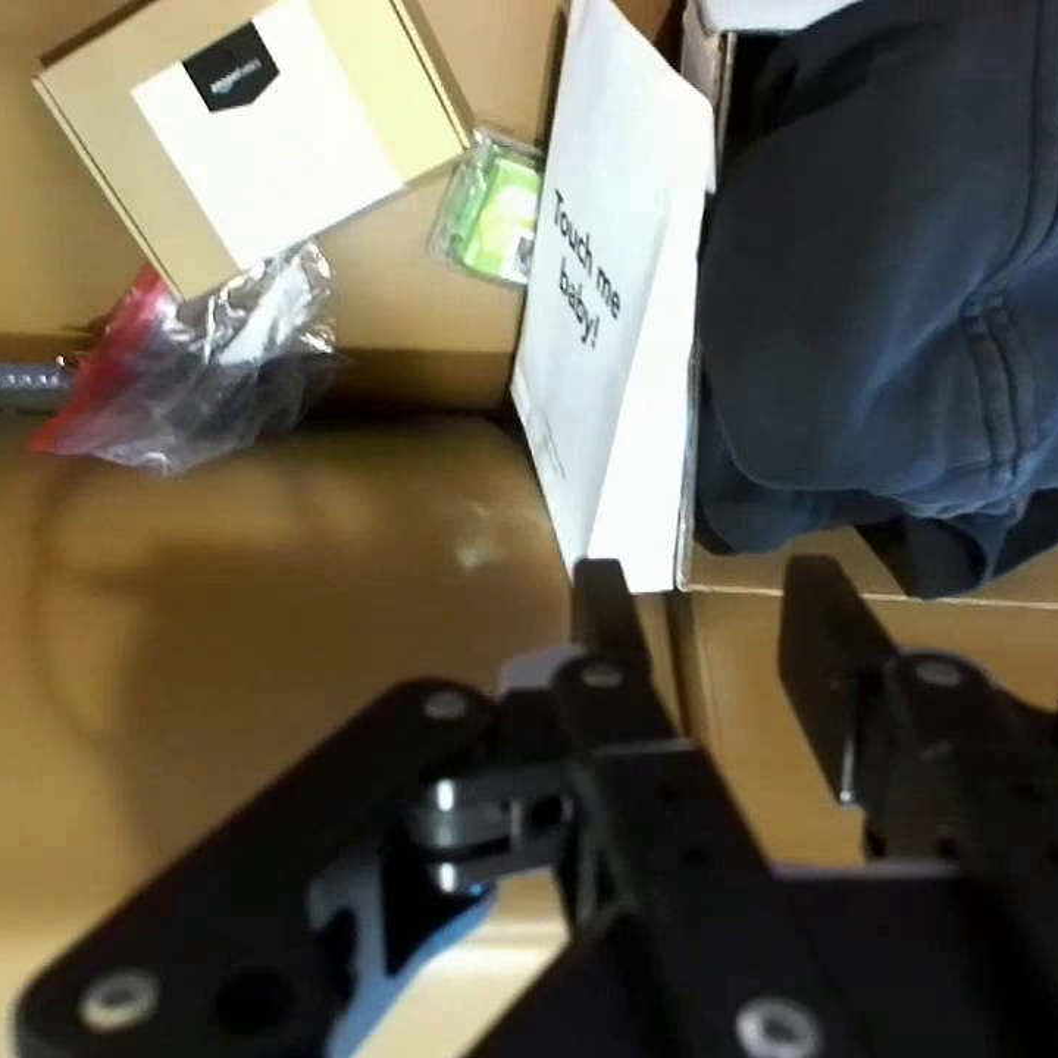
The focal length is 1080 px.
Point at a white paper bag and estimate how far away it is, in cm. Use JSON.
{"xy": [592, 278], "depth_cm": 63.5}
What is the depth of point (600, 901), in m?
0.104
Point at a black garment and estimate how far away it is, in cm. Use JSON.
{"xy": [970, 250], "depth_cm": 45.5}
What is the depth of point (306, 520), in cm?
73.0
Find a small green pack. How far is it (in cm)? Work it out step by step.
Pixel: (497, 213)
Endpoints: (475, 276), (505, 138)
Size in the image = √((505 − 475)² + (276 − 138)²) = 141 px
Actual size ≈ 9.5 cm
Distance = focal length × actual size ÷ size in the image = 1080 × 9.5 ÷ 141 = 72.8 cm
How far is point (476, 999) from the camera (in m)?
0.542
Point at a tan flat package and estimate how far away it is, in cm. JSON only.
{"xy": [262, 131], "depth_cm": 69.9}
